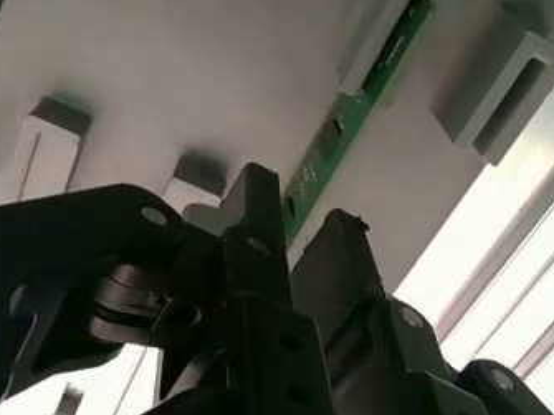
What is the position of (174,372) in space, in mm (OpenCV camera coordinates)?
(-18, 29, 111)

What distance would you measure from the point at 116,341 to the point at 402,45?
110 millimetres

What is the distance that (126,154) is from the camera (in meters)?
0.213

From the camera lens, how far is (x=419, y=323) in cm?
12.7

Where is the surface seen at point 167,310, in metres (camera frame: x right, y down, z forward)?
(-0.019, 0.018, 0.114)

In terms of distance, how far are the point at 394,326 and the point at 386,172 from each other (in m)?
0.102

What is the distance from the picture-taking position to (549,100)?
0.691 ft

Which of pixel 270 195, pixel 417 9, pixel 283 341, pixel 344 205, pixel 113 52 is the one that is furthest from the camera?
pixel 344 205

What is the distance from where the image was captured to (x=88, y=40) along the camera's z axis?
0.646ft

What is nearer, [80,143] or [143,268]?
[143,268]

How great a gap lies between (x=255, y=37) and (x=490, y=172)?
3.55 inches

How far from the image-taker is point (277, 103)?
0.205 metres

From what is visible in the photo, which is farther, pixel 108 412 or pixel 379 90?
pixel 108 412

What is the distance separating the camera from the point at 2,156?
0.214 m

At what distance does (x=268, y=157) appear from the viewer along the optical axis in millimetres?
213

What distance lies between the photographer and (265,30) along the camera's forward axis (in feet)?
0.642

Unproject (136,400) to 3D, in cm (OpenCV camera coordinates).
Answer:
(-6.1, 8.3, 27.5)

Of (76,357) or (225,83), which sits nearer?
(76,357)

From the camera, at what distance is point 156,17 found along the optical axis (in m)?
0.194

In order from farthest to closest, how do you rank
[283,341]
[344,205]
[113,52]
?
[344,205] → [113,52] → [283,341]

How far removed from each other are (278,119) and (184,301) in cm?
10.3

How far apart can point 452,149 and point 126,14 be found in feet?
0.355

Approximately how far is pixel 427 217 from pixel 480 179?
2.1 cm
